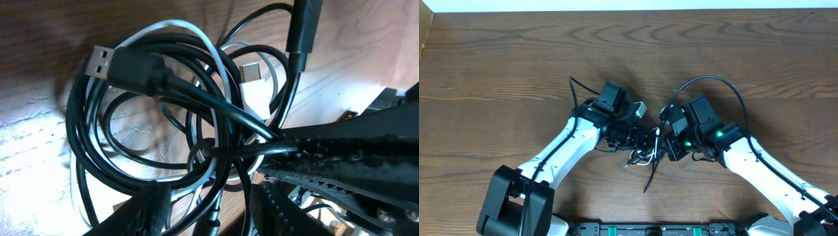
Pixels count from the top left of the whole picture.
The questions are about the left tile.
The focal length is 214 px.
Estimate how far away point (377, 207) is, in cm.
10.2
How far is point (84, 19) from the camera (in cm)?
11.7
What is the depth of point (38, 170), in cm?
12.4
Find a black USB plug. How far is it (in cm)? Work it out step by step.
Position in the image: (103, 60)
Endpoints: (124, 89), (134, 51)
Apparent size = sqrt((134 - 124)^2 + (89 - 51)^2) = 39 px
Real size: about 1.7 cm
Depth = focal length * real size / apparent size = 214 * 1.7 / 39 = 9.3 cm
